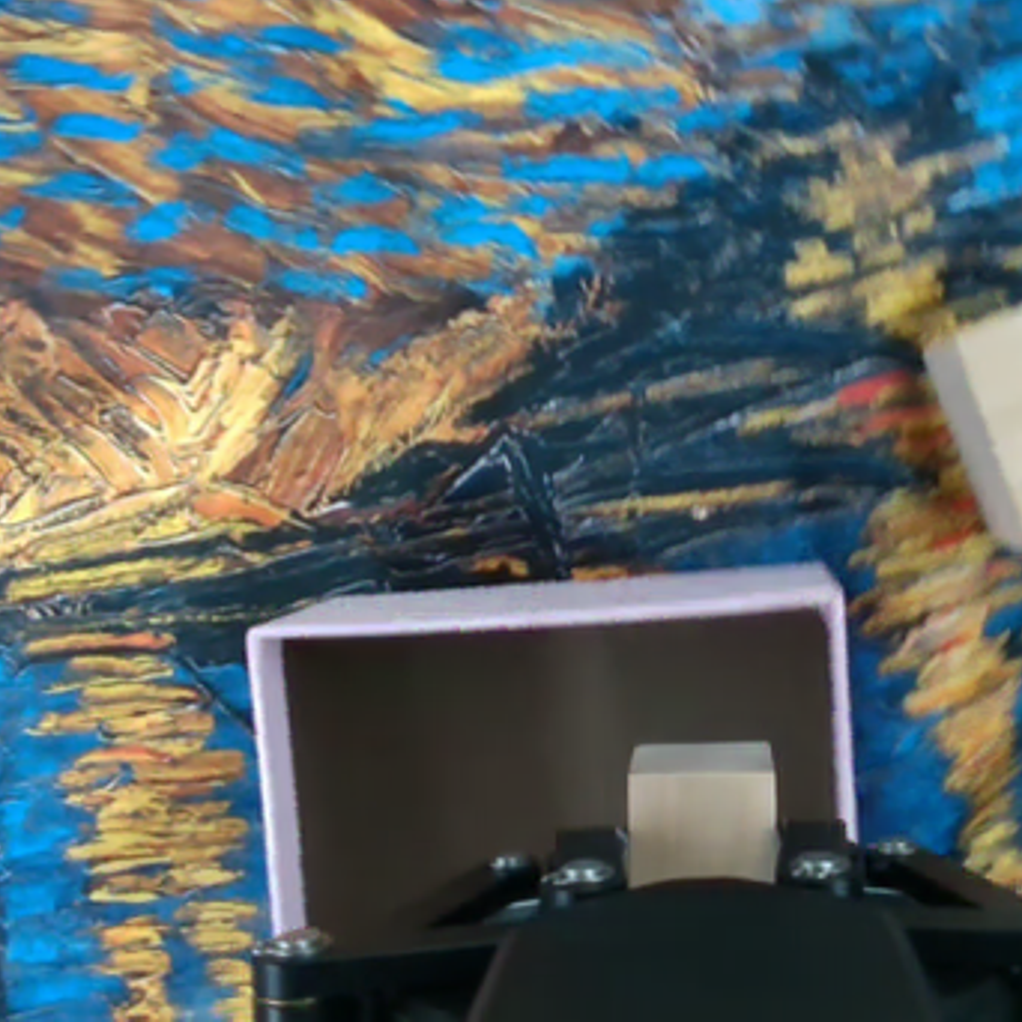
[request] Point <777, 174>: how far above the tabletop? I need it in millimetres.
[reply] approx. 0 millimeters
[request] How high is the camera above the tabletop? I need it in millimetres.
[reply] approx. 397 millimeters
